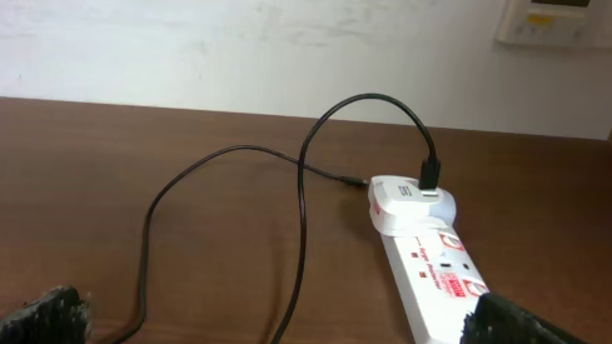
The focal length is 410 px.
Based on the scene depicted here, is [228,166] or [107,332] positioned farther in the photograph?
[228,166]

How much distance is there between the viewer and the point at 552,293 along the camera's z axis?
0.363 meters

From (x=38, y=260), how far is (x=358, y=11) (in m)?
0.476

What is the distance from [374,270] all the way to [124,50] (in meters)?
0.453

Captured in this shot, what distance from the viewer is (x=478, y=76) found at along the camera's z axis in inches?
24.40

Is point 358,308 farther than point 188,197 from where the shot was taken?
No

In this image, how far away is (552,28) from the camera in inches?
22.88

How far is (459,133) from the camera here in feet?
2.115

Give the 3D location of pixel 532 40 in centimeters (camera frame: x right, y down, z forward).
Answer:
(31.9, -18.6, 58.7)

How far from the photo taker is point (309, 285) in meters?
0.334

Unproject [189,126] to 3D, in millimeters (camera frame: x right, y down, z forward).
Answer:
(-163, -63, 556)

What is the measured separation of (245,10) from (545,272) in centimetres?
45.9

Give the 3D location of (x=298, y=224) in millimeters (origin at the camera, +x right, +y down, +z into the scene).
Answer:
(-8, 51, 402)

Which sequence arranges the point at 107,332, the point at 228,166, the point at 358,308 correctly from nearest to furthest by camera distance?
the point at 107,332 → the point at 358,308 → the point at 228,166

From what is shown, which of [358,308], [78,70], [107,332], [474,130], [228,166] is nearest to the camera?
[107,332]

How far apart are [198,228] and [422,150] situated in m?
0.338

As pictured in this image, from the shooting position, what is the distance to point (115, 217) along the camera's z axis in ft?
1.232

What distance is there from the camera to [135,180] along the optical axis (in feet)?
1.412

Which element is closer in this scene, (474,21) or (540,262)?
(540,262)

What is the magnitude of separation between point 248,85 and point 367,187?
24.5 cm

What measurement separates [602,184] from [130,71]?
0.662 meters

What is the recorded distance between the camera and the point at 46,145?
0.472m

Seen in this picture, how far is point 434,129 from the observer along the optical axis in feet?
2.129
